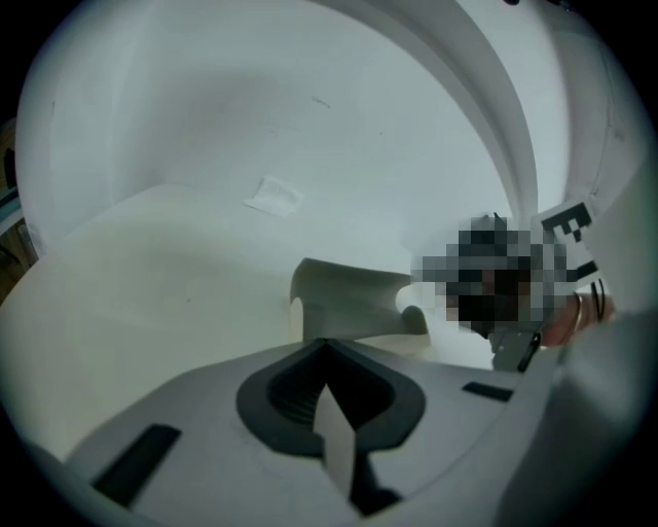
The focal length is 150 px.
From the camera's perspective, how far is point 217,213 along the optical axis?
0.820 feet

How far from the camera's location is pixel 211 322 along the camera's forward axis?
4.39 inches

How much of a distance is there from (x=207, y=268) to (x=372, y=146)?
1.515 ft

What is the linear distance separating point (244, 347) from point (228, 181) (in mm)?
392

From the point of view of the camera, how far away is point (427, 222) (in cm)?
57.0

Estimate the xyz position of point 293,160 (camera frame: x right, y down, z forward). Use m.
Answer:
(-0.088, -0.255, 0.337)

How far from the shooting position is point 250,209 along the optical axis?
1.023ft

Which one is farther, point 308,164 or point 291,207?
point 291,207

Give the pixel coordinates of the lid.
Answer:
[350,296]

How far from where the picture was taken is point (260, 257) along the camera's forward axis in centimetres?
20.6

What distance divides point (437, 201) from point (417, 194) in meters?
0.121

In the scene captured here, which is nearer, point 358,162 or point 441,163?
point 358,162

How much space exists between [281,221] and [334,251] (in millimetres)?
132

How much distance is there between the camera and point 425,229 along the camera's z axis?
588 millimetres

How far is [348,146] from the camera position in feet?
1.132

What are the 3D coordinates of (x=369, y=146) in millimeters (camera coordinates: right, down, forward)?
(109, -315, 355)

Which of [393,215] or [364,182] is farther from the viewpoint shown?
[393,215]

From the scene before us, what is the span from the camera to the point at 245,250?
0.204 metres
